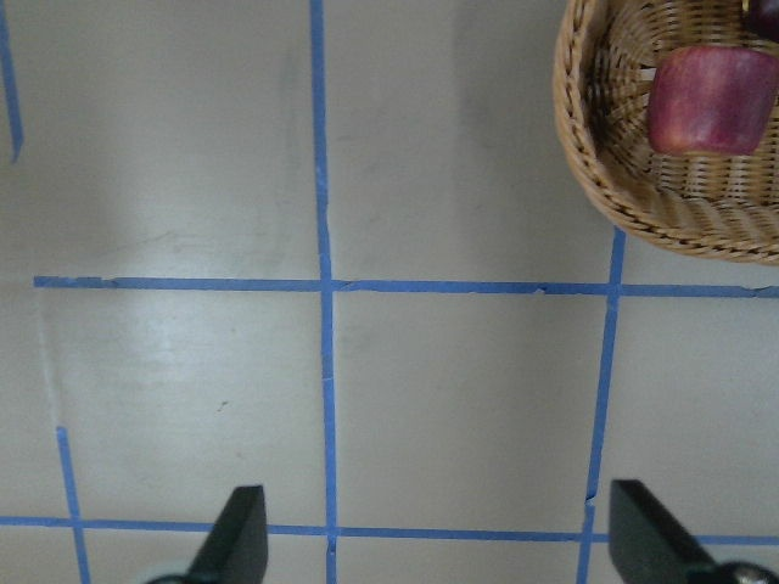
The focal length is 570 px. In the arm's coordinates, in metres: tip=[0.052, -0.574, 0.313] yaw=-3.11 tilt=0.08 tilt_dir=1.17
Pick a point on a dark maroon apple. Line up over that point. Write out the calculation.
Dark maroon apple: at (712, 96)
Going straight down, the gripper lands at: (420, 292)
Gap right in the picture ≈ 0.179 m
Gap up in the picture ≈ 0.136 m
Picture right, in the arm's axes = (cos(yaw), sin(yaw)) = (cos(-3.11), sin(-3.11)) = (-1.000, -0.032)
Picture up, in the arm's axes = (-sin(yaw), cos(yaw)) = (0.032, -1.000)
Move = gap right × picture right + gap up × picture up = 0.179 × (-1.000, -0.032) + 0.136 × (0.032, -1.000) = (-0.175, -0.142) m
Goal = tip + move = (0.052, -0.574) + (-0.175, -0.142) = (-0.123, -0.716) m
Length of the move = √((-0.175)² + (-0.142)²) = 0.225 m
Lined up before the move (within 0.02 m)? 0.225 ≥ 0.02, so no
